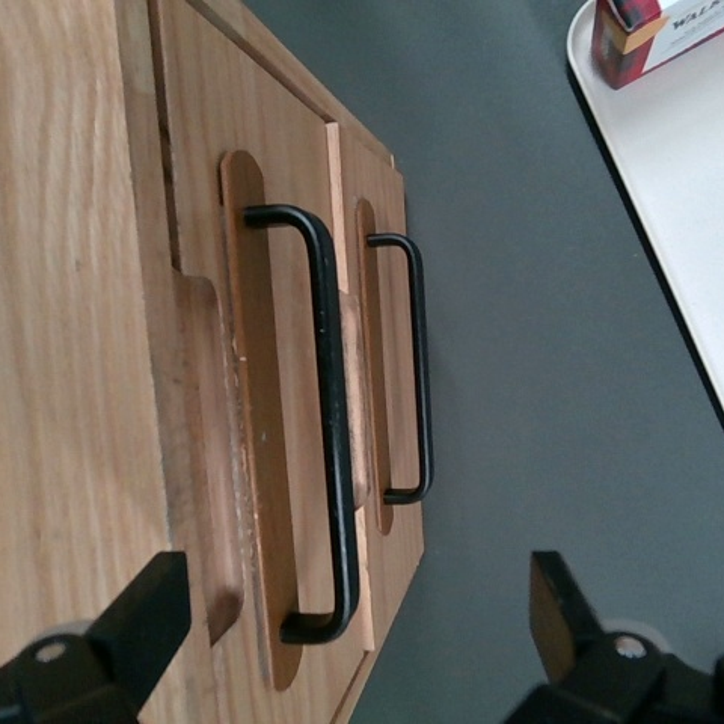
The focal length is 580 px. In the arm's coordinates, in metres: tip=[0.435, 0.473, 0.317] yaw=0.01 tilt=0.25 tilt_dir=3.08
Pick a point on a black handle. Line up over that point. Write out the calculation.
Black handle: at (303, 626)
Where the gripper would land: (483, 382)
Error right in the picture ~ -0.041 m
Error up in the picture ~ -0.058 m
Picture right, in the arm's axes = (cos(yaw), sin(yaw)) = (cos(0.01), sin(0.01)) = (1.000, 0.010)
Picture up, in the arm's axes = (-sin(yaw), cos(yaw)) = (-0.010, 1.000)
Move = error right * picture right + error up * picture up = -0.041 * (1.000, 0.010) + (-0.058) * (-0.010, 1.000) = (-0.040, -0.058) m
Goal = tip + move = (0.435, 0.473) + (-0.040, -0.058) = (0.395, 0.415) m
Distance to move = sqrt((-0.040)**2 + (-0.058)**2) = 0.070 m
Lined up to begin with (within 0.02 m)? 0.070 >= 0.02, so no
